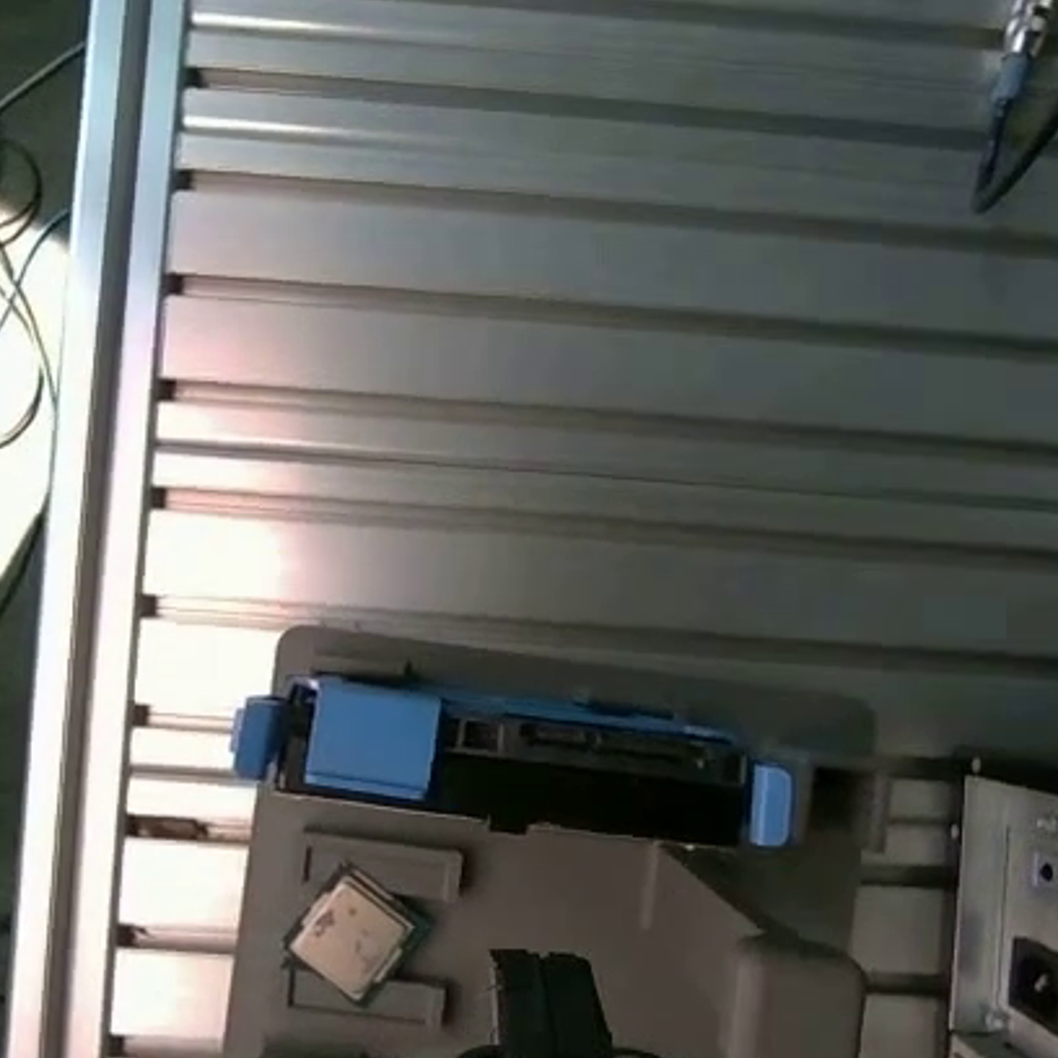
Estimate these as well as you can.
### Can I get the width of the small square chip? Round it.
Approx. 4 cm.

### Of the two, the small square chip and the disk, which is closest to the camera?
The disk.

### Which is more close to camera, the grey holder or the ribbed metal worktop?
The grey holder.

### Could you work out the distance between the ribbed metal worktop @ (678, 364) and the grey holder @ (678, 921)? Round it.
Approx. 20 cm.

